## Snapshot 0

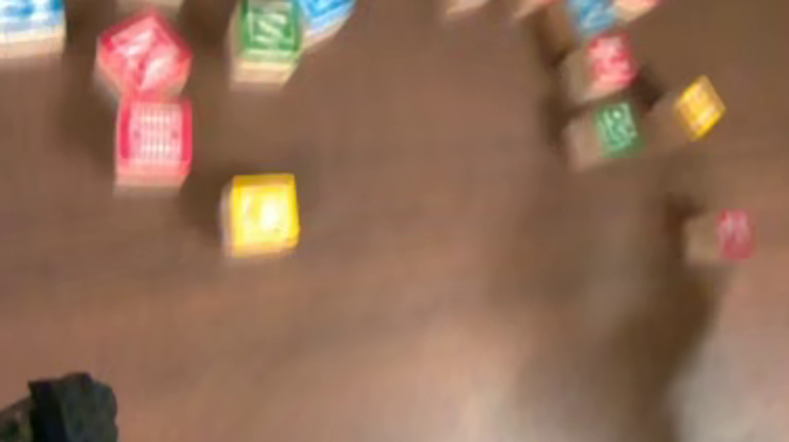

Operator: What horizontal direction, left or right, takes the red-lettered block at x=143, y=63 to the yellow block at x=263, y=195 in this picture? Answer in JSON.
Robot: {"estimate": "right"}
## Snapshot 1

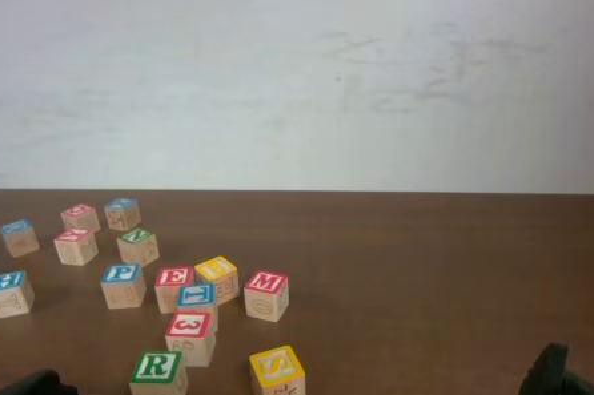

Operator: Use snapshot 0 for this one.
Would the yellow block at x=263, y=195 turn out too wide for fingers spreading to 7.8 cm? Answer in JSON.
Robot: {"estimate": false}
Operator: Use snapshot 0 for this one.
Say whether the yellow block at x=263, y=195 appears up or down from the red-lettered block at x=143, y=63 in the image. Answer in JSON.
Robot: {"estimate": "down"}
